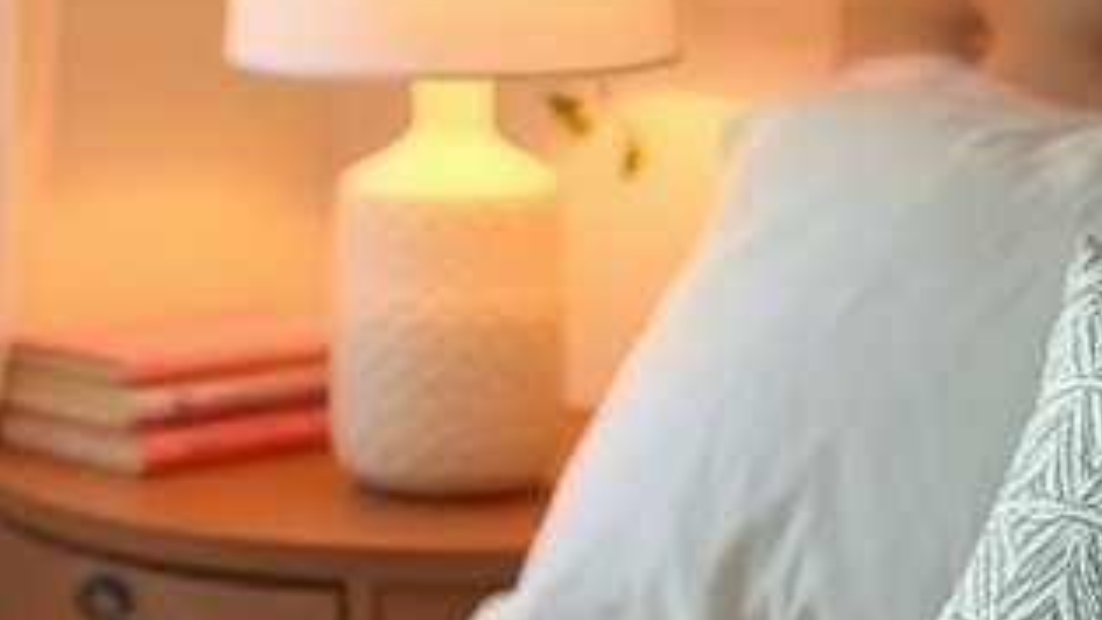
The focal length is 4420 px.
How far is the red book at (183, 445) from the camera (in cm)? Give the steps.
Edge pixels: (5, 447), (327, 434)
True size: about 24.1 cm
Size in pixels = sqrt((327 - 5)^2 + (447 - 434)^2) = 322 px
Depth = focal length * true size / size in pixels = 4420 * 24.1 / 322 = 330.8 cm
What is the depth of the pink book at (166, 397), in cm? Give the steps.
Edge pixels: (1, 390), (326, 389)
True size: about 24.4 cm
Size in pixels = sqrt((326 - 1)^2 + (390 - 389)^2) = 325 px
Depth = focal length * true size / size in pixels = 4420 * 24.4 / 325 = 331.8 cm
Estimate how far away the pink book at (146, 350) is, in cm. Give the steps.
Edge pixels: (5, 354), (328, 346)
True size: about 24.4 cm
Size in pixels = sqrt((328 - 5)^2 + (354 - 346)^2) = 323 px
Depth = focal length * true size / size in pixels = 4420 * 24.4 / 323 = 333.9 cm
